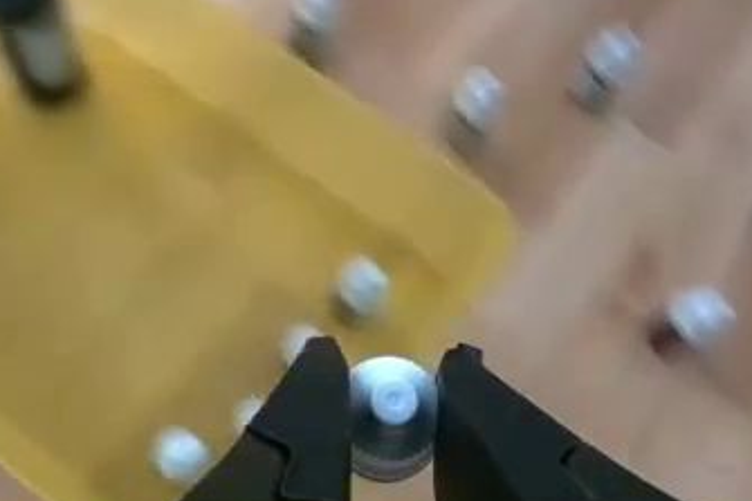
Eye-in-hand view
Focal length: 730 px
If this photo were rotated 90 degrees counterclockwise, would the white cap seen at (697, 311) end up nearer the top or bottom?
Answer: top
If someone blew on the yellow tray seen at (158, 212) from the side facing the middle of the photo, which way would it drift in the image, left or right?
Answer: left
Which side, left or right, should the arm veer to avoid clipping the yellow tray seen at (158, 212)?
Answer: right
